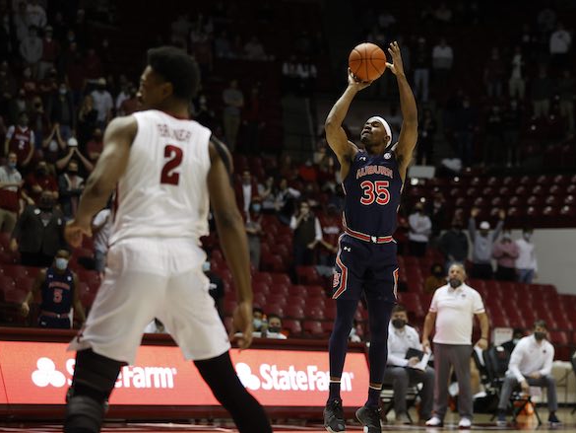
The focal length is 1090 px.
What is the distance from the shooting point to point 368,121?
863 cm

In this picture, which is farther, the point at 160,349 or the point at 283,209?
the point at 283,209

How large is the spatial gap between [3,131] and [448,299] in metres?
9.29

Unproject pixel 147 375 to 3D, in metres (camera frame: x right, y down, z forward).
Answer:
(-1.46, 1.65, 11.34)

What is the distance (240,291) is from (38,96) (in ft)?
51.4

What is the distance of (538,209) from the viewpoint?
2520cm

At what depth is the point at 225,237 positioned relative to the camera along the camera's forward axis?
16.7ft

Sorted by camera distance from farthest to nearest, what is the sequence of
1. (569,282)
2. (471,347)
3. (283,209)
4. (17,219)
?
(569,282) > (283,209) > (17,219) > (471,347)

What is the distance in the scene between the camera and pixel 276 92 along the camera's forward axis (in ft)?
92.9

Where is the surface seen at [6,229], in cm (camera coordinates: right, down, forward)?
(-434, 20, 1682)

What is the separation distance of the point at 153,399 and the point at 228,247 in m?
6.52

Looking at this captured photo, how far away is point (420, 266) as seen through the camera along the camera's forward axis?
2213 cm

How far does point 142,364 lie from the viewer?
447 inches

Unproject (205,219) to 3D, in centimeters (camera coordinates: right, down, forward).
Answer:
(-39, 1, 519)

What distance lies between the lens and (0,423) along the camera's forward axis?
10.5m

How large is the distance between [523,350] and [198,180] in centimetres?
1212

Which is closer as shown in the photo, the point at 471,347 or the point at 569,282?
the point at 471,347

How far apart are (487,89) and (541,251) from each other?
241 inches

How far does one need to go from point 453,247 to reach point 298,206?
3787 mm

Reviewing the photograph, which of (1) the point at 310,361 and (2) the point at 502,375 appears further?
(2) the point at 502,375

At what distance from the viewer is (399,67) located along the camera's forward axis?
8.29 meters

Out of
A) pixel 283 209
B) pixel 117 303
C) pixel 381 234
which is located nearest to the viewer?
pixel 117 303

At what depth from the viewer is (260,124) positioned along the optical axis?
81.4 feet
